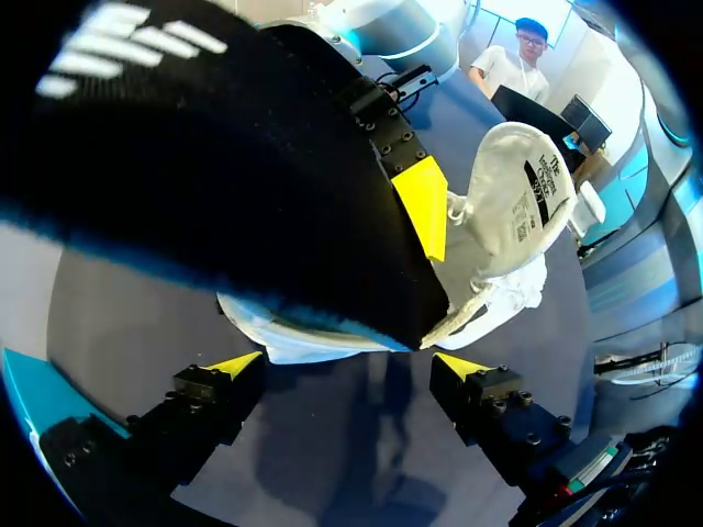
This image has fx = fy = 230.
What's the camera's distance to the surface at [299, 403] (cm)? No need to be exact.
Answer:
16 centimeters
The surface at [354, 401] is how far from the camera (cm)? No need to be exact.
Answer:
17 centimeters
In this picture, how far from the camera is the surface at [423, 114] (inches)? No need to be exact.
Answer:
13 inches
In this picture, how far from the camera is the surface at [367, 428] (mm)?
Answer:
160 millimeters
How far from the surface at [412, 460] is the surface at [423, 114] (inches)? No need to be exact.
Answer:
20 inches
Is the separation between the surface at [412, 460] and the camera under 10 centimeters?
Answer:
no
